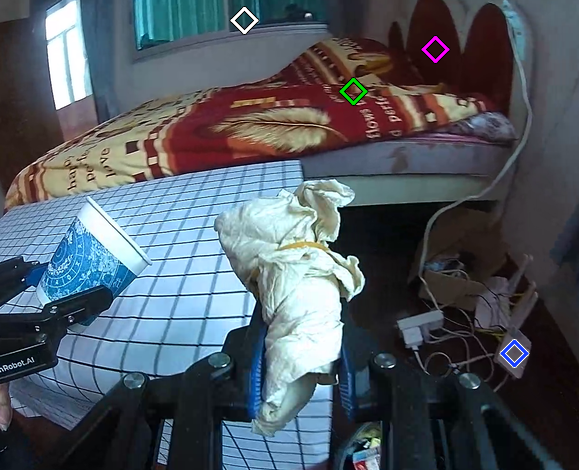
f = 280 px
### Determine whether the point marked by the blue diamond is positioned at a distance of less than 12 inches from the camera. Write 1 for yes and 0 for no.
0

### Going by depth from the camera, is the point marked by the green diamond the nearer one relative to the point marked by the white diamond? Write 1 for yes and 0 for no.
1

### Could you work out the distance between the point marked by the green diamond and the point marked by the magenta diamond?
22.1 inches.

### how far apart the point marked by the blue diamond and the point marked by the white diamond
98.6 inches.

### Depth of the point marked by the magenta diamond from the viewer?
40.2 inches.

